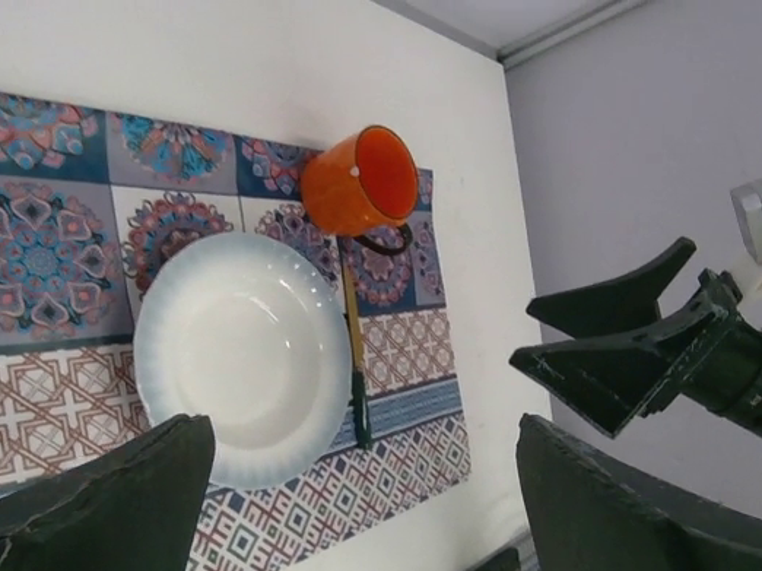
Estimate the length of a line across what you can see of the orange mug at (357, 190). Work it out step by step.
Real span: about 11.4 cm
Edges: (301, 190), (416, 190)
Apparent span = 416 - 301 = 115 px
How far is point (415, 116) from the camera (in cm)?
71.7
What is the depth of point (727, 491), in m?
0.79
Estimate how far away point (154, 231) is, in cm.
45.5
